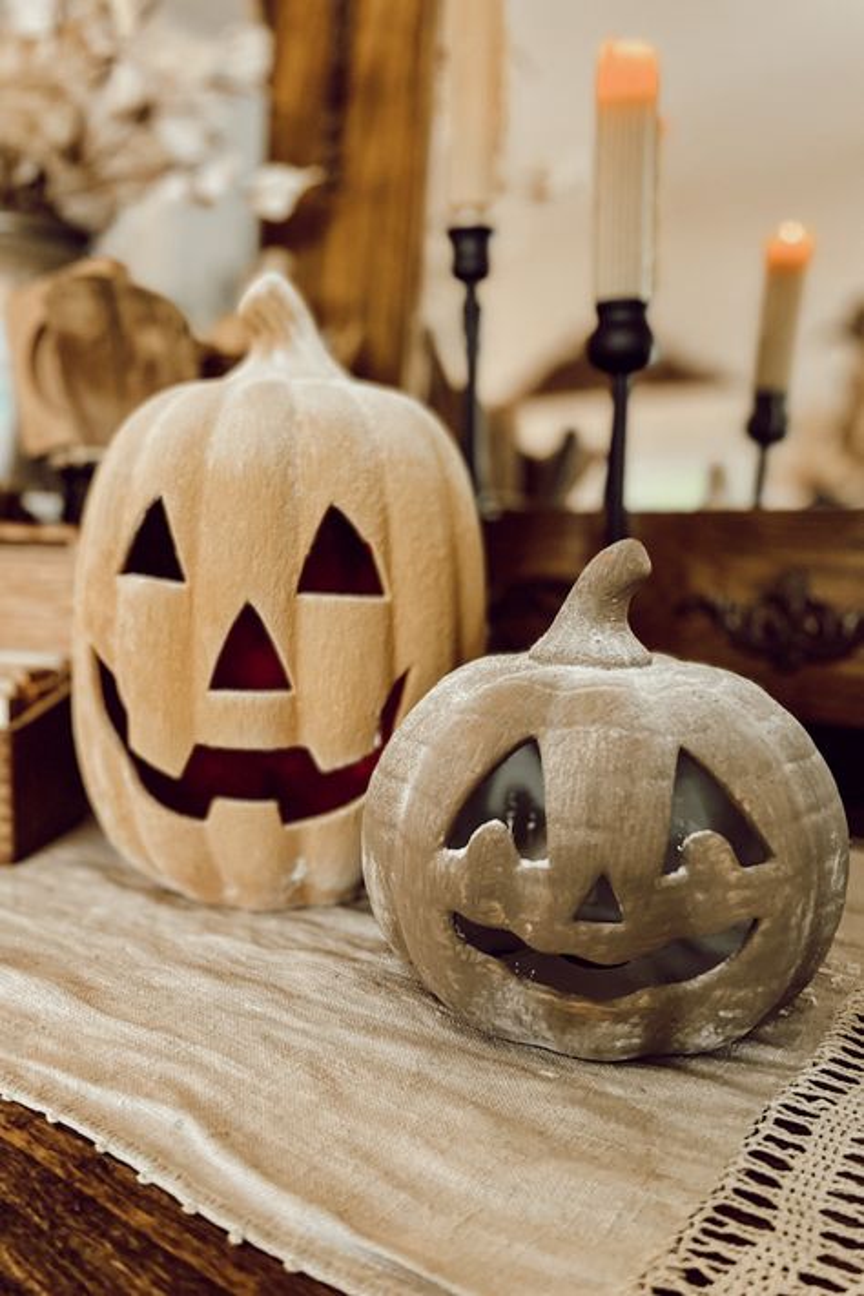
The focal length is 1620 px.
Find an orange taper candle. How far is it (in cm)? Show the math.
Location: (626, 170)
Edges: (622, 298), (627, 41)
Apparent span = √((627 − 622)² + (298 − 41)²) = 257 px
Real span ≈ 10.7 cm
Distance = focal length × real span / apparent span = 1620 × 10.7 / 257 = 67.4 cm
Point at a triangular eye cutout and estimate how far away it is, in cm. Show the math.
Location: (708, 815)
Edges: (675, 770), (751, 866)
Apparent span = √((751 − 675)² + (866 − 770)²) = 122 px
Real span ≈ 4.2 cm
Distance = focal length × real span / apparent span = 1620 × 4.2 / 122 = 55.8 cm
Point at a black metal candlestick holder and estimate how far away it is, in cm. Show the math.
Location: (473, 312)
Edges: (469, 225), (480, 498)
Apparent span = √((480 − 469)² + (498 − 225)²) = 273 px
Real span ≈ 13.1 cm
Distance = focal length × real span / apparent span = 1620 × 13.1 / 273 = 77.7 cm
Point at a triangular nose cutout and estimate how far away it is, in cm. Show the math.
Location: (248, 658)
Edges: (246, 604), (254, 691)
Apparent span = √((254 − 246)² + (691 − 604)²) = 87 px
Real span ≈ 3.6 cm
Distance = focal length × real span / apparent span = 1620 × 3.6 / 87 = 67.0 cm
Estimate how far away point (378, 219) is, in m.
0.989
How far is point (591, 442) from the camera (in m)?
0.998
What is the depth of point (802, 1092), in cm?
52.3
